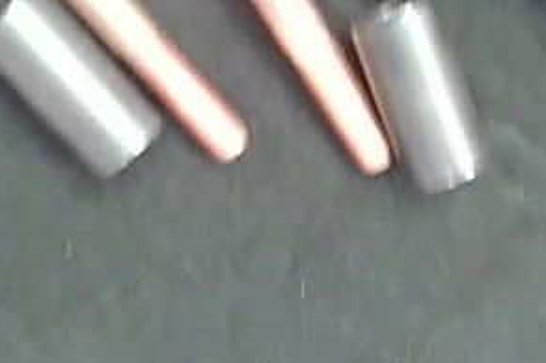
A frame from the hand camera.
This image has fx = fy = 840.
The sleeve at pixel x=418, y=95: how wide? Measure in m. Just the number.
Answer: 0.018
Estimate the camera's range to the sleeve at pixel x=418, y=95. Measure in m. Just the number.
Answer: 0.169
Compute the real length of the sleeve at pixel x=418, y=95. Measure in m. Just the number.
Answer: 0.040
